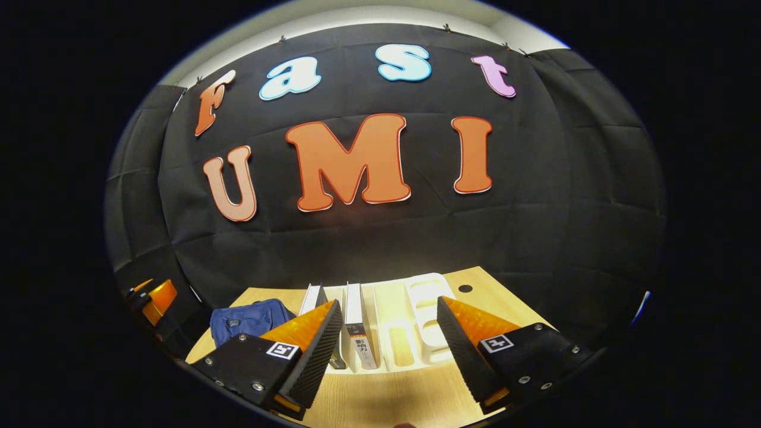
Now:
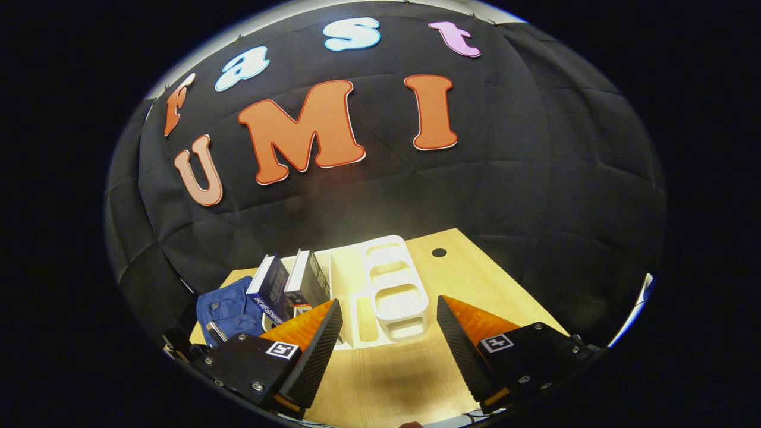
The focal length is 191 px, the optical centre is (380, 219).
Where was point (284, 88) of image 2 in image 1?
[337, 113]
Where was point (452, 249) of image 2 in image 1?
[477, 285]
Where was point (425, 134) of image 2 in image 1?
[465, 178]
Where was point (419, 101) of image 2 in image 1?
[462, 144]
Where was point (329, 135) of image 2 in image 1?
[378, 171]
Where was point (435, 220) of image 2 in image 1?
[463, 259]
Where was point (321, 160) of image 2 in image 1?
[368, 195]
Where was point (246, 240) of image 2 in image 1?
[272, 262]
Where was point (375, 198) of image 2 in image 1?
[412, 235]
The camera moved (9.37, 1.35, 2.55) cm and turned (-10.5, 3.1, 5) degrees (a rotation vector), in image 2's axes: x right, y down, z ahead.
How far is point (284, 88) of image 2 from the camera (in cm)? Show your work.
Match in image 1: (337, 113)
Lens distortion: too large to triangulate
Estimated depth: about 36.9 cm
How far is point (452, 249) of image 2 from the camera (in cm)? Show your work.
Match in image 1: (477, 285)
Lens distortion: too large to triangulate
Estimated depth: about 65.4 cm
